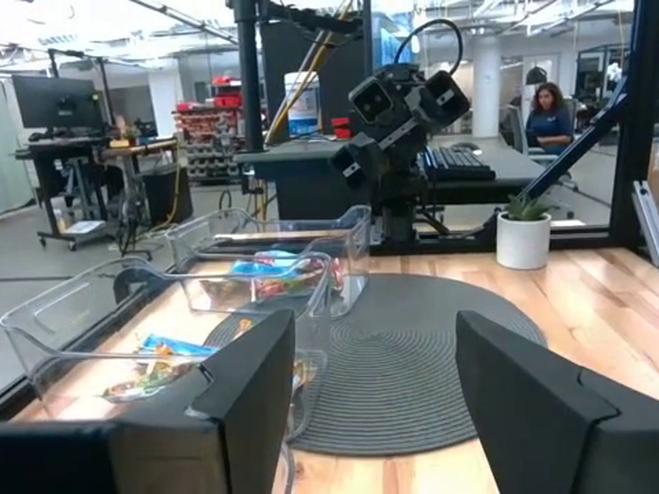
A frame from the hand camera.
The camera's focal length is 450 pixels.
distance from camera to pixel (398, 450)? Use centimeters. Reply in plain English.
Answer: Relative to the camera, pixel (398, 450) sits at a depth of 28.4 cm.
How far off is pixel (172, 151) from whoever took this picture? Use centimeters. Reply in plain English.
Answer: Pixel (172, 151) appears at a camera distance of 392.7 cm.
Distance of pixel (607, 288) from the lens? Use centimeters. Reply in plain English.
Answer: The range from the camera to pixel (607, 288) is 50.8 cm.
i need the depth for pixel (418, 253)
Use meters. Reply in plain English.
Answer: The range from the camera to pixel (418, 253) is 0.662 m.
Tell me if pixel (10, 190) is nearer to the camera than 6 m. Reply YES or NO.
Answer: YES.
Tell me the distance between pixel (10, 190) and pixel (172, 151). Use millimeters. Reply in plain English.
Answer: The distance from pixel (10, 190) to pixel (172, 151) is 1303 mm.
